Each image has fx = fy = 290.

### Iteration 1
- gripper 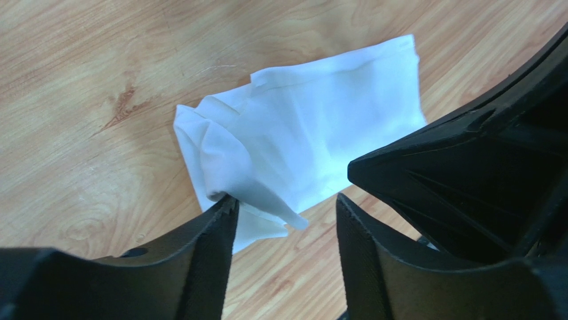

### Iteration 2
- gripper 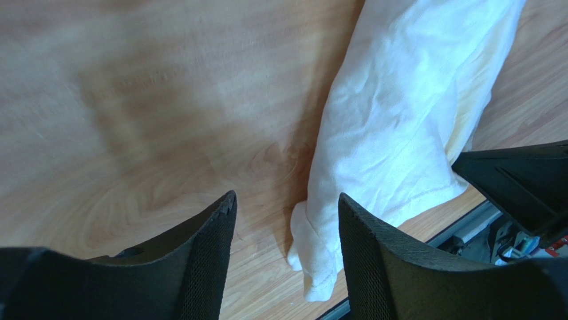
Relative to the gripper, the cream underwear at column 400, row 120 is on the right.
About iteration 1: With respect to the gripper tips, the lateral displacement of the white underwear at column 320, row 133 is 20 mm to the right.

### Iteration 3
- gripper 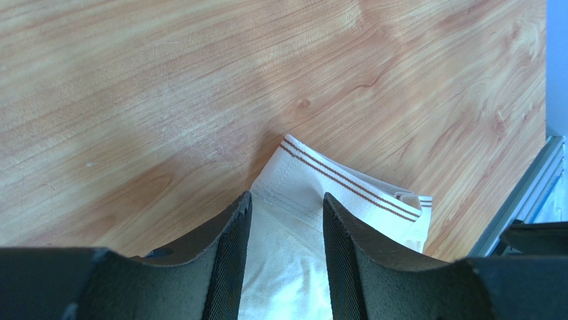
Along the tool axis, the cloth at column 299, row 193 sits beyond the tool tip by 7 mm.

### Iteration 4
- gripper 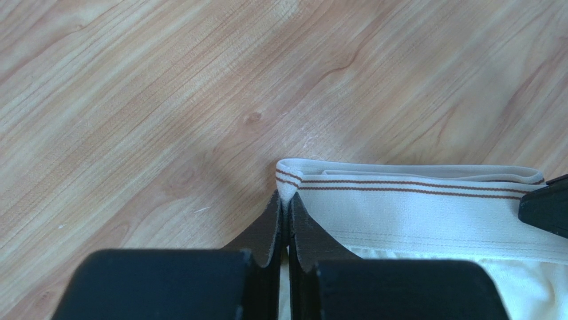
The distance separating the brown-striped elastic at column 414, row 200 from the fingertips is 62 mm.

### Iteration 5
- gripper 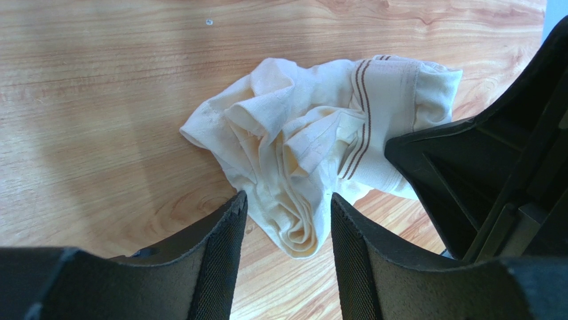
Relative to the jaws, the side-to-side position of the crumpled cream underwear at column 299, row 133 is 6 mm to the right.

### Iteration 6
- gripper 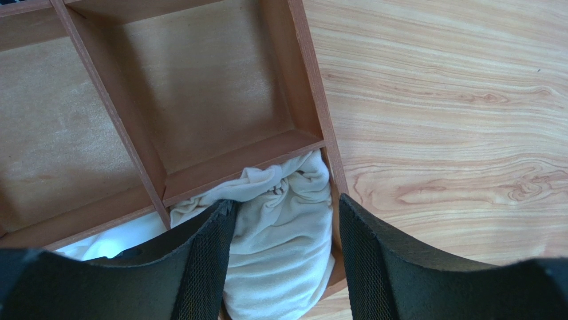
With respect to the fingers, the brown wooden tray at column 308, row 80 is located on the right.
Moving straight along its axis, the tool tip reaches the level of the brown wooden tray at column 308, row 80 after 43 mm.
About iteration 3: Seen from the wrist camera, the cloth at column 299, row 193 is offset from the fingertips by 7 mm to the right.
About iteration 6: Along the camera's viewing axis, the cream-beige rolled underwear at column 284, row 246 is 144 mm out.
